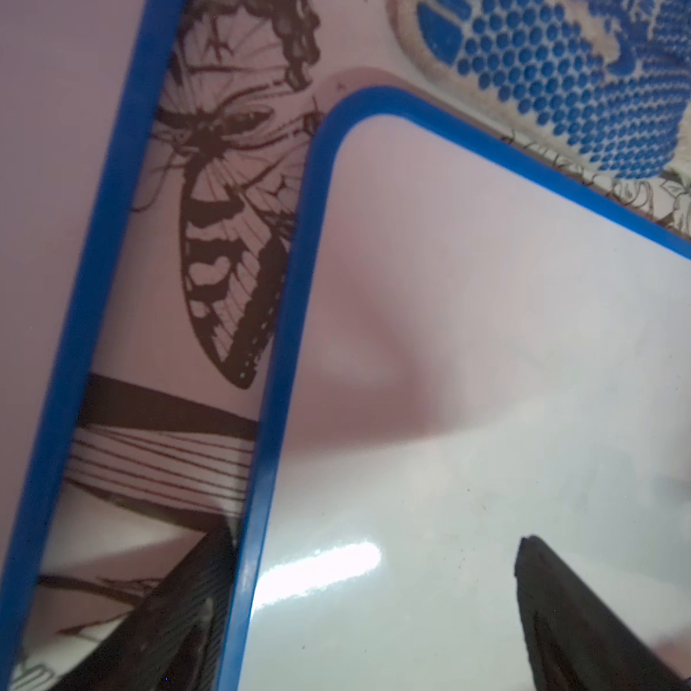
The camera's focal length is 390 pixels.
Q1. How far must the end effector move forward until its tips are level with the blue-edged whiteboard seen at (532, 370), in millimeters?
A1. 46 millimeters

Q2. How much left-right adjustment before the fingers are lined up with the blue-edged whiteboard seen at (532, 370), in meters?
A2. right: 0.051 meters

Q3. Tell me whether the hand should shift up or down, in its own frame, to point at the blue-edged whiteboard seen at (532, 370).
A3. up

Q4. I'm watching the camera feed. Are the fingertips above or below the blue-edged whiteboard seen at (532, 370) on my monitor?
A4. below

